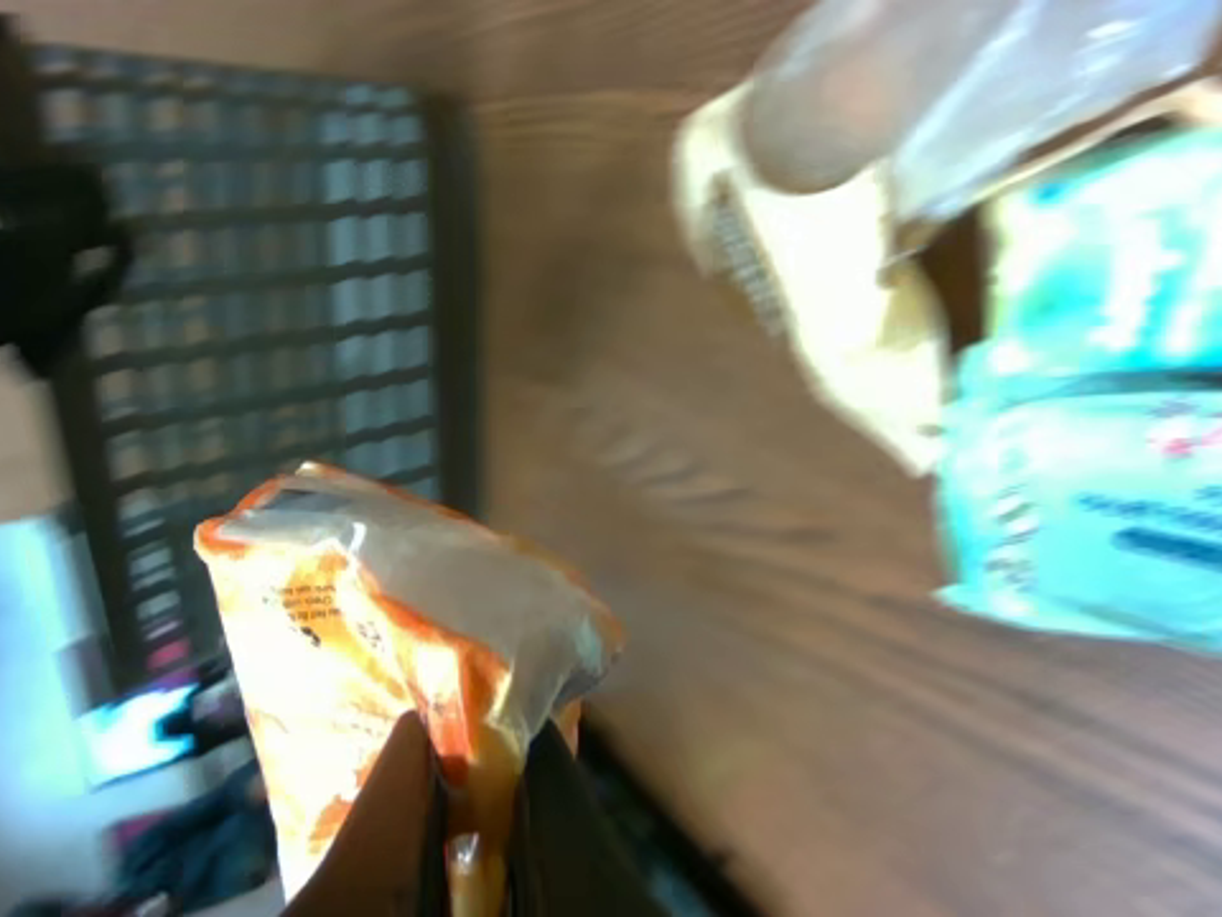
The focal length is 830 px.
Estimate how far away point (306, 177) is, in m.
0.473
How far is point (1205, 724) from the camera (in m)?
0.207
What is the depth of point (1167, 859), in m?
0.220
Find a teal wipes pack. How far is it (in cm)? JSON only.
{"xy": [1134, 421], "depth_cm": 18.2}
